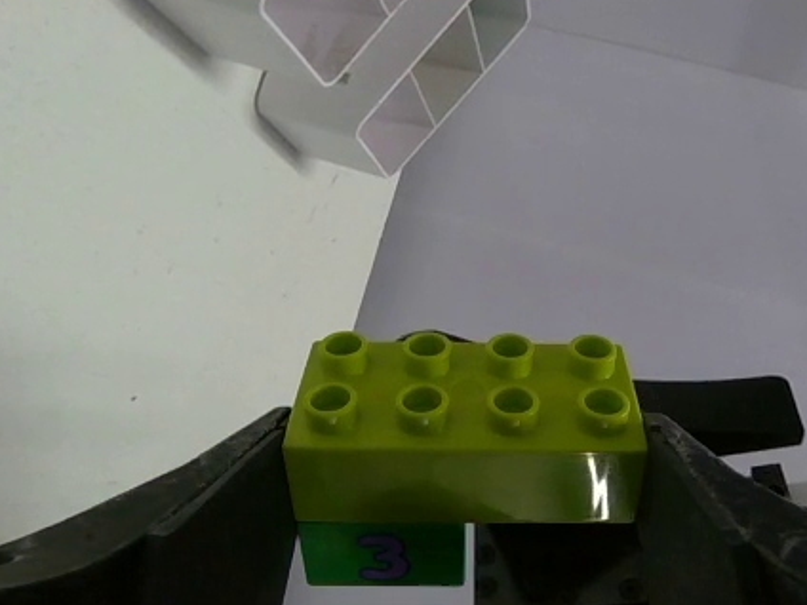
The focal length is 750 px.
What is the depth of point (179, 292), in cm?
45.0
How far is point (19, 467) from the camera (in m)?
0.356
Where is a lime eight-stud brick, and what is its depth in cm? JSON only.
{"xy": [427, 430], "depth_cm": 12.7}
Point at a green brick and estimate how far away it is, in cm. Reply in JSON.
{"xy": [343, 554], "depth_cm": 13.8}
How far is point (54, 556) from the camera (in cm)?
7.5
